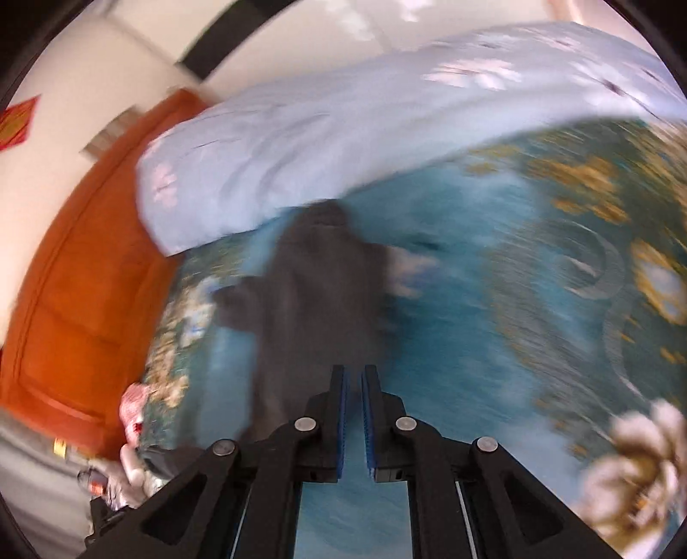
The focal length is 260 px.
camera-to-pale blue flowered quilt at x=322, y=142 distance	48 cm
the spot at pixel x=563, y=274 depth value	19 cm
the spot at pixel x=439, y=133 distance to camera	34 cm
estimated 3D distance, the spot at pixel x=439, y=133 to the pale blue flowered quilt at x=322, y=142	25 cm
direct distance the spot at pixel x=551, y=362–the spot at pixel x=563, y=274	9 cm
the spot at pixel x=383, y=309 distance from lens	30 cm
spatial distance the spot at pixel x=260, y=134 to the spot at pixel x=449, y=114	51 cm
